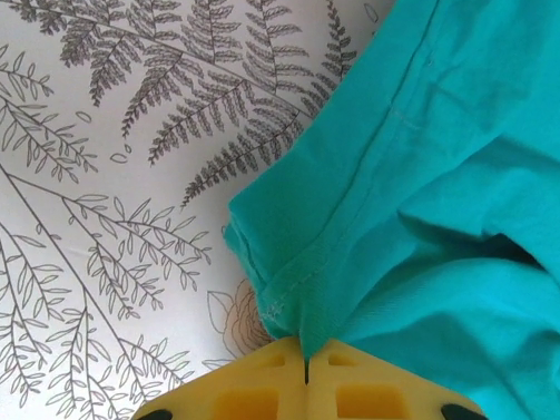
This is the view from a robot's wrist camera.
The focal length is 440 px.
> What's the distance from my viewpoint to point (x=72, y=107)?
0.141 m
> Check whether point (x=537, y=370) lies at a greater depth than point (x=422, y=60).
Yes
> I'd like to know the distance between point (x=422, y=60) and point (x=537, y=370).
0.143 m
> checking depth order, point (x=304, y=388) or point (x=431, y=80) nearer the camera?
Point (x=304, y=388)
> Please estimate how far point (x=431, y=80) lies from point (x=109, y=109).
0.118 m
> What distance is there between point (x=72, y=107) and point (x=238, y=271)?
0.078 m
